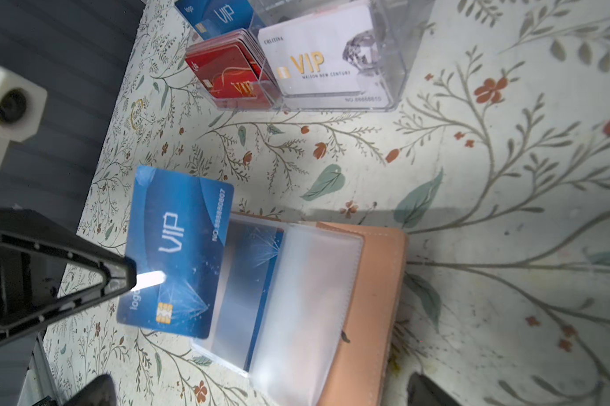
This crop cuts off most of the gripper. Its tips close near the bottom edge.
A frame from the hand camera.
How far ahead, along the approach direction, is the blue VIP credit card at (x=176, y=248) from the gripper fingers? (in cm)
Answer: 8.0
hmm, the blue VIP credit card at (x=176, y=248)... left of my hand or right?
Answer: left
